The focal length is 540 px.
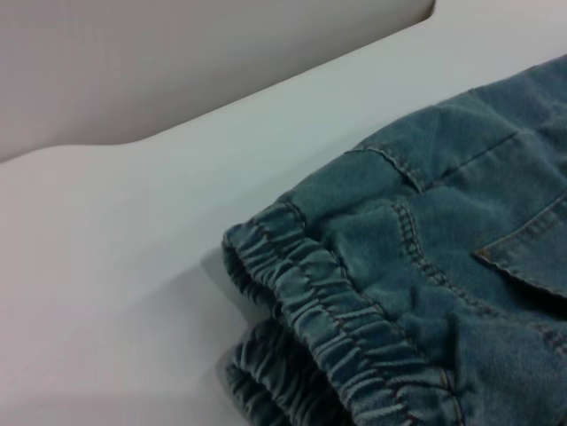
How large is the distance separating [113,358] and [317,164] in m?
0.17

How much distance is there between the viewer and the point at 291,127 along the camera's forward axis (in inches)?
14.39

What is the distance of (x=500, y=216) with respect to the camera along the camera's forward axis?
31.9 cm

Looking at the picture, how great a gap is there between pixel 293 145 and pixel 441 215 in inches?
4.25

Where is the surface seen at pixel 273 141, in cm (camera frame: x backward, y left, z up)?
(-35.4, 0.2, 4.9)

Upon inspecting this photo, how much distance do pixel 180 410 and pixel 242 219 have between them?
112 millimetres

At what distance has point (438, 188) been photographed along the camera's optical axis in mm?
313

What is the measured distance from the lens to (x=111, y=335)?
0.828 feet

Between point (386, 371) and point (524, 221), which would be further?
point (524, 221)

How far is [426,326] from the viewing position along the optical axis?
0.24 meters

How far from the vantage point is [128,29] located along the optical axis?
306 mm

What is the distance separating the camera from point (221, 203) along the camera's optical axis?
1.029ft

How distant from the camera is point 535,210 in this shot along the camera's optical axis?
1.089ft

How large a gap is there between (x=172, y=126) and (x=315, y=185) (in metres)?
0.14

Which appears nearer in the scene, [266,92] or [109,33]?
[109,33]

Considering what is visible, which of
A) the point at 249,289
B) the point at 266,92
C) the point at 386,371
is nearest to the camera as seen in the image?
the point at 386,371

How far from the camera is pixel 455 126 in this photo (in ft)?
1.14

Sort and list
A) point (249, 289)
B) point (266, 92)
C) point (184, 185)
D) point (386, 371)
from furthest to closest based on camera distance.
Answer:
point (266, 92) > point (184, 185) > point (249, 289) > point (386, 371)

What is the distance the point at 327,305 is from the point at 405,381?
4.5cm

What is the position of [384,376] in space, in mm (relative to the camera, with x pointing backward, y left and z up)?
(-214, -42, -63)

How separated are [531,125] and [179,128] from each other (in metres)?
0.24

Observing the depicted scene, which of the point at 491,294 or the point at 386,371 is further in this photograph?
the point at 491,294

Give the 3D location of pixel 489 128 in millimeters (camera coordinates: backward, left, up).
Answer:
(-355, -139, 57)
